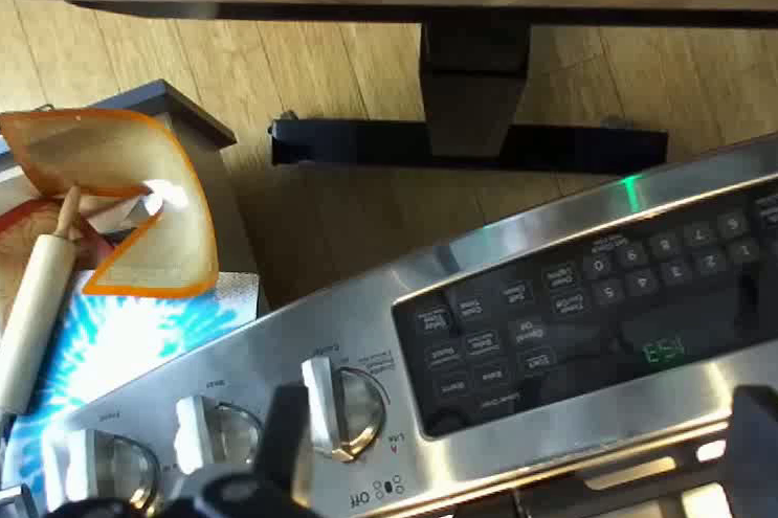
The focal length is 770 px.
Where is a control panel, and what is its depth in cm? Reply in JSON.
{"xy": [679, 297], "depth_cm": 42.6}
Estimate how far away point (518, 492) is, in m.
0.420
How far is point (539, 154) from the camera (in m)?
1.254
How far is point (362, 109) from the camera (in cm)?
137.5
